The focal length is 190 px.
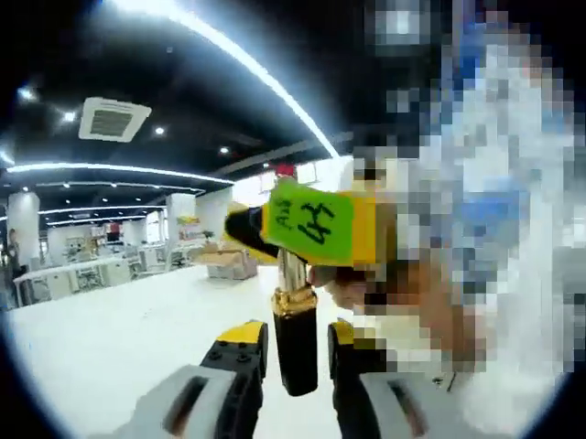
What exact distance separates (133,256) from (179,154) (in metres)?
3.429

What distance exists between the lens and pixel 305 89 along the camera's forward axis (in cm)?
228.1

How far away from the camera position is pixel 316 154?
4813mm

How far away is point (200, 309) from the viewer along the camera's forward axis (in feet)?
1.655

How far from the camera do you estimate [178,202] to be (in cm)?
447.3

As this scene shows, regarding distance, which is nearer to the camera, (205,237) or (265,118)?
(265,118)

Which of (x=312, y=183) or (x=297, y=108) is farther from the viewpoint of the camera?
(x=312, y=183)

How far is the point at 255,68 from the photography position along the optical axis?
1.414m

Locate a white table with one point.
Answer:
(111,338)

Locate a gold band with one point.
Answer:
[293,301]

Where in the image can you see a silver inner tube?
(291,269)

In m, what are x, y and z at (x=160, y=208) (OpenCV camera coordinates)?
(-4.718, -0.778, 5.450)

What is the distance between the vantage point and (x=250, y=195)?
5.792m

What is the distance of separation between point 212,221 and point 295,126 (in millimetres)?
4097

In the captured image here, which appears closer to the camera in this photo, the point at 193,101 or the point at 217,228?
the point at 193,101

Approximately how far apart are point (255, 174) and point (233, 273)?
5368 mm

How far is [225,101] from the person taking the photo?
7.578 ft

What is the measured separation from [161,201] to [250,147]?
3.929 meters

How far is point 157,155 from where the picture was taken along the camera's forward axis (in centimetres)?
314.6

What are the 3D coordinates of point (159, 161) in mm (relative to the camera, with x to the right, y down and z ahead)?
(-3177, -1602, 3431)
